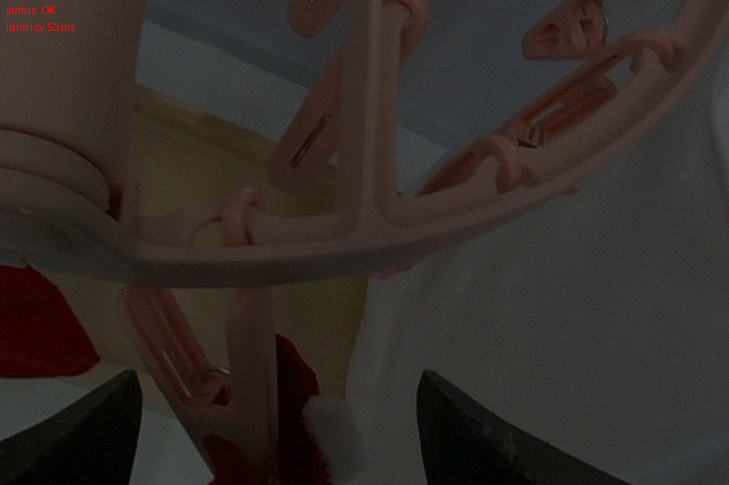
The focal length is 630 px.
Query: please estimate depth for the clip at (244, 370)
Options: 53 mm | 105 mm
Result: 105 mm
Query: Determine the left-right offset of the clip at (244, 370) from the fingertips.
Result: Left 4 mm.
